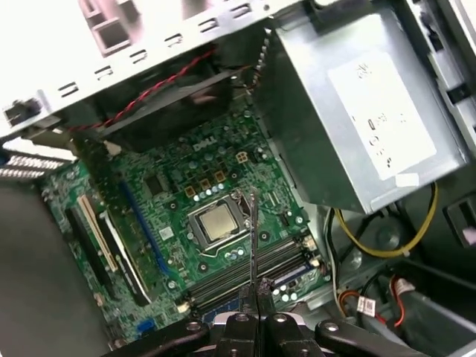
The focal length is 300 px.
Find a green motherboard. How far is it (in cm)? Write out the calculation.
Position in the image: (152, 221)
Endpoints: (71, 248), (294, 198)
Apparent size = √((294 − 71)² + (248 − 198)²) = 229 px
Real size ≈ 25.0 cm
Distance = focal length × real size ÷ apparent size = 300 × 25.0 ÷ 229 = 32.8 cm
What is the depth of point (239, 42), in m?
0.20
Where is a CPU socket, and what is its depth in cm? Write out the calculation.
Position in the image: (217, 223)
Endpoints: (213, 201), (230, 242)
Apparent size = √((230 − 213)² + (242 − 201)²) = 44 px
Real size ≈ 4.8 cm
Distance = focal length × real size ÷ apparent size = 300 × 4.8 ÷ 44 = 32.7 cm
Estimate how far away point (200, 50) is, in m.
0.18
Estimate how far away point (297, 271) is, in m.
0.31
